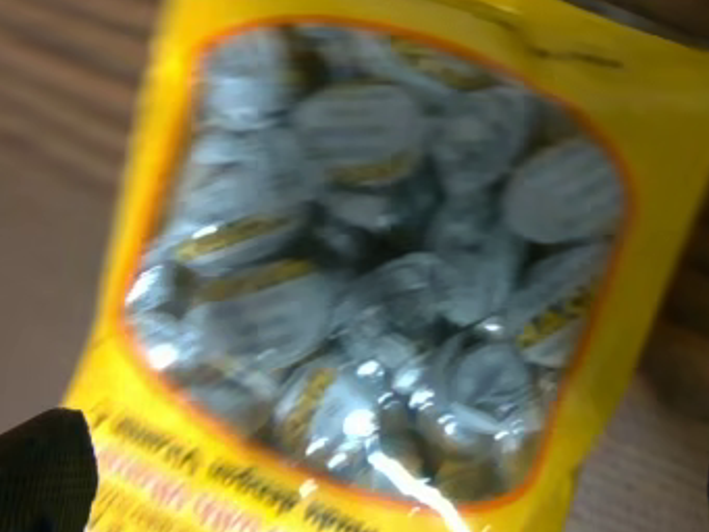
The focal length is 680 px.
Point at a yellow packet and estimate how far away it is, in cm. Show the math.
Pixel: (429, 138)
Opposite edges: (118, 224), (637, 351)
Apparent size = √((637 − 118)² + (351 − 224)²) = 534 px
True size ≈ 9.9 cm
Distance from the camera = focal length × true size / apparent size = 680 × 9.9 / 534 = 12.6 cm
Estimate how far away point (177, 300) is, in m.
0.12
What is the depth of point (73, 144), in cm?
15.6
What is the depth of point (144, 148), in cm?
13.1
